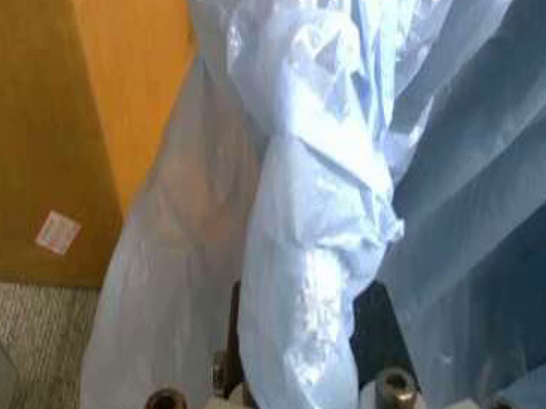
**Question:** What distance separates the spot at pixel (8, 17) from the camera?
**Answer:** 31.4 centimetres.

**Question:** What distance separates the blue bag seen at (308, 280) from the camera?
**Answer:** 8.8 centimetres.

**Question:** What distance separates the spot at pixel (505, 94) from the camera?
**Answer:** 19.3 centimetres.

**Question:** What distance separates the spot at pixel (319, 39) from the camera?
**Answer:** 9.7 centimetres.

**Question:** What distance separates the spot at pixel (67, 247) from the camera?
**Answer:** 46.3 centimetres.

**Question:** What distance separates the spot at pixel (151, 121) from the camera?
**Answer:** 49.3 centimetres.

